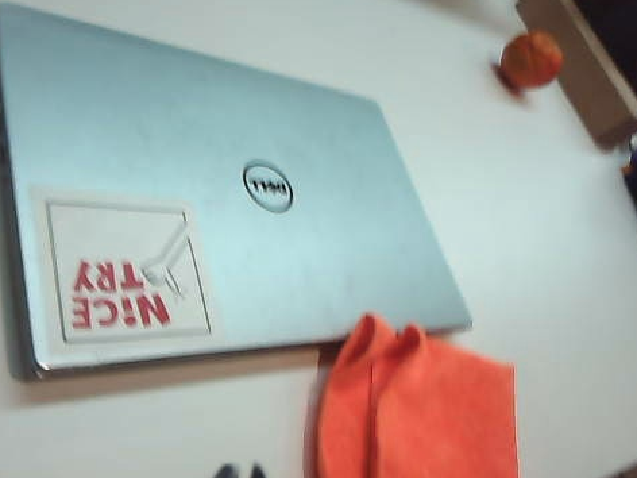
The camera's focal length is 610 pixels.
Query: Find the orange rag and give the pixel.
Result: (419, 453)
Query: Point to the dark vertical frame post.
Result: can't see any dark vertical frame post
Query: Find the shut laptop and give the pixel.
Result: (197, 177)
